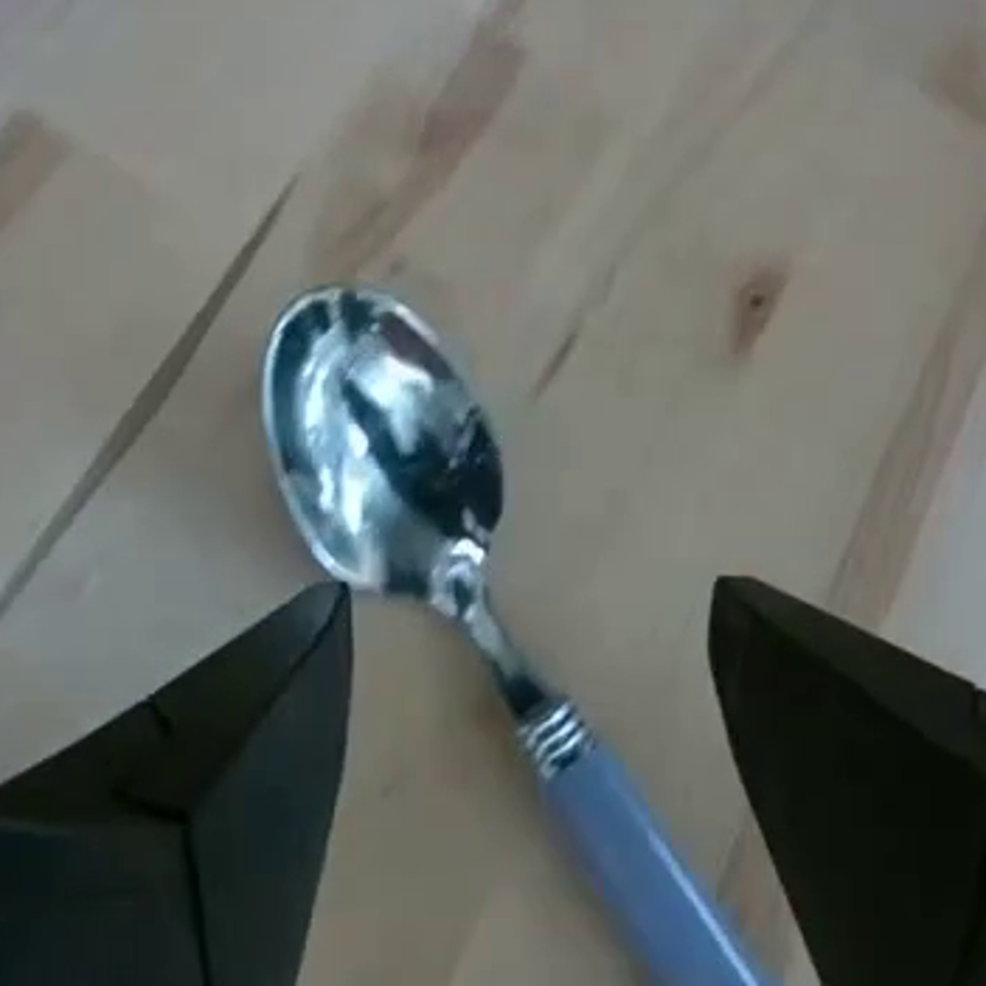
Q1. In the gripper frame, what's the up/down move from the current aim to the spoon located at (386,453) (inches)?
A1. 0.4 inches up

Q2. The spoon located at (386,453) — left of the gripper or not? (yes/no)
A2. yes

Q3. For the pale blue handle located at (684,945), what's the left/right correction for the gripper (inches)?
A3. 0.9 inches right

Q4. Is the spoon located at (386,453) still farther away than 3 inches along the line the tool tip is pointing? (yes/no)
A4. no

Q5. Am I supposed to move up or down in my camera frame to point at the pale blue handle located at (684,945)?
A5. down

Q6. How far forward until the jaws are level with the pale blue handle located at (684,945) (inches)?
A6. ~0.4 inches

